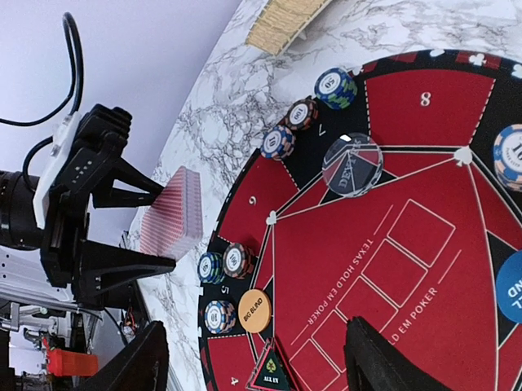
jaw tips to the orange BIG BLIND disc @ column 253, row 310 forward along the tool axis (metres)	0.139
